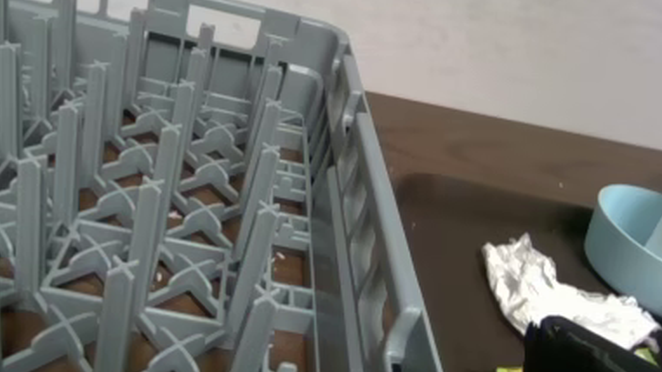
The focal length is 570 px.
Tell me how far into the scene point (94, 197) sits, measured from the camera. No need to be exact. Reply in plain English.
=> Depth: 0.35 m.
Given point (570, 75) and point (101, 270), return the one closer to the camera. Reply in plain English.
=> It looks like point (101, 270) is nearer.
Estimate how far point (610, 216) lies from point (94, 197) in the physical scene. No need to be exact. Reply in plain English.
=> Around 0.39 m, point to point.
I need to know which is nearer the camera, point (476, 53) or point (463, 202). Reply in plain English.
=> That's point (463, 202).
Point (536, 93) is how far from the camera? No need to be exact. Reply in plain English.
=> Looks like 0.67 m.
